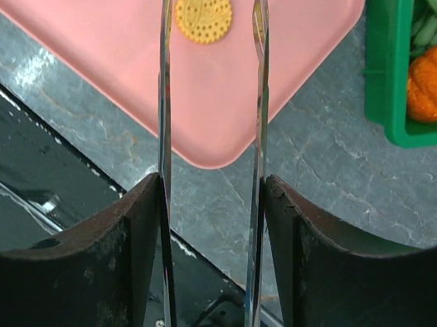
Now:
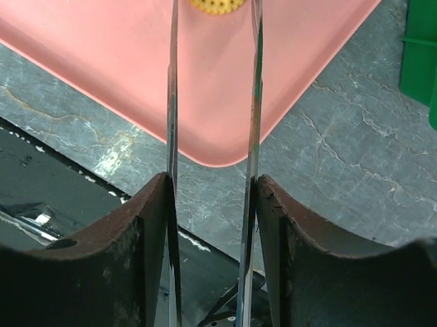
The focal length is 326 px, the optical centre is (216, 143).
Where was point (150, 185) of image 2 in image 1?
on the gripper
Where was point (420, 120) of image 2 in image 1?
[387, 146]
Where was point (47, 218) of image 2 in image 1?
[53, 206]
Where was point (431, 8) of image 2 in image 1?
[380, 46]
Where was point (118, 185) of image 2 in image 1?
[118, 181]
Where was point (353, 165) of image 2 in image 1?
[329, 184]
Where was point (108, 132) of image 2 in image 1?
[116, 131]
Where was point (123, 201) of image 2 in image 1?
[121, 197]
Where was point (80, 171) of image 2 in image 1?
[88, 164]
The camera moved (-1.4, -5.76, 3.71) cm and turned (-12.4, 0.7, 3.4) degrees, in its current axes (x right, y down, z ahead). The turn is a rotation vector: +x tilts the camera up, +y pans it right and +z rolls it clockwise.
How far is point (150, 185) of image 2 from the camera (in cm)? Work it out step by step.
In image 1: it moves with the camera, so can't triangulate
Depth by eye ≈ 12.8 cm
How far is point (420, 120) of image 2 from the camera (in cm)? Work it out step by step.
In image 1: (387, 146)
Lens distortion: small
With the camera's turn undone = (387, 146) rotated by (12.4, -0.7, -3.4) degrees = (384, 64)
Disparity in y = 64 − 120 = -56 px
Pixels from centre = 64 − 143 = -79 px
Depth = (focal length × move down − pixels from centre × move ahead) / disparity = (326 × (-5.76) − (-79) × 3.71) / (-56) = (-1877.76 − (-293.09)) / (-56) = -1584.67 / (-56) = 28.3 cm
